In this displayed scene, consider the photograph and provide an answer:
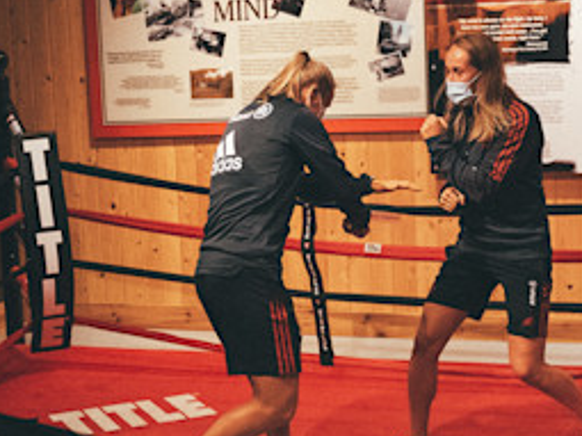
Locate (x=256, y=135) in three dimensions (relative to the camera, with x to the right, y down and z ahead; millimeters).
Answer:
(-102, -247, 3238)

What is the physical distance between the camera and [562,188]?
5.52 metres

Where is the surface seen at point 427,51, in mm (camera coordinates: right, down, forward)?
(710, -863, 5561)

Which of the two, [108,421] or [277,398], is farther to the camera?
[108,421]

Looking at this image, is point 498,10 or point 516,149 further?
point 498,10

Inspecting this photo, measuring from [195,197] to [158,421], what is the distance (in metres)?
1.82

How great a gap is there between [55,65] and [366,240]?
6.81 feet

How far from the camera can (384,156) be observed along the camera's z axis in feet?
18.9

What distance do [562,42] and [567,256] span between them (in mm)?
1196

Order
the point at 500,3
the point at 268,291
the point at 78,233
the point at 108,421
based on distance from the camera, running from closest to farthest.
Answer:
the point at 268,291, the point at 108,421, the point at 500,3, the point at 78,233

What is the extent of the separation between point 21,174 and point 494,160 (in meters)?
2.40

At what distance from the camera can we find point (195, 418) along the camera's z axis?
4503 mm

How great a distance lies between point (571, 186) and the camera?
5.49 meters

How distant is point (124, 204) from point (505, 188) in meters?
3.13

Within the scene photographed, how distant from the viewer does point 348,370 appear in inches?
198

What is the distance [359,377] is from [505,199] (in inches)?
64.5

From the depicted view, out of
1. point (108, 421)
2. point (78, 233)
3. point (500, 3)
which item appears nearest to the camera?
point (108, 421)

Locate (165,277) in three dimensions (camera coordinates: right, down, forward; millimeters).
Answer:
(-590, 279, 5129)

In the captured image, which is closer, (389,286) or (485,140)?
(485,140)

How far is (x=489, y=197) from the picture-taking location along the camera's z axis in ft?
11.6

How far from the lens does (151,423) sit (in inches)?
176

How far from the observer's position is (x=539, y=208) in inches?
143

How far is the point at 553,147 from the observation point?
544 centimetres
